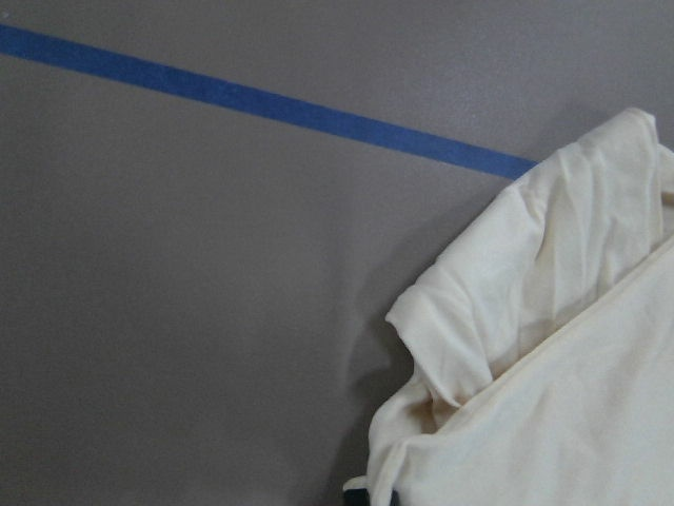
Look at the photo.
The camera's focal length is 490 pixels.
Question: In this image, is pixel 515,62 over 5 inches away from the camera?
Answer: Yep.

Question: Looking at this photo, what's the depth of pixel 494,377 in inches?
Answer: 6.8

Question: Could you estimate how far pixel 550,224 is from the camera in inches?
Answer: 7.3

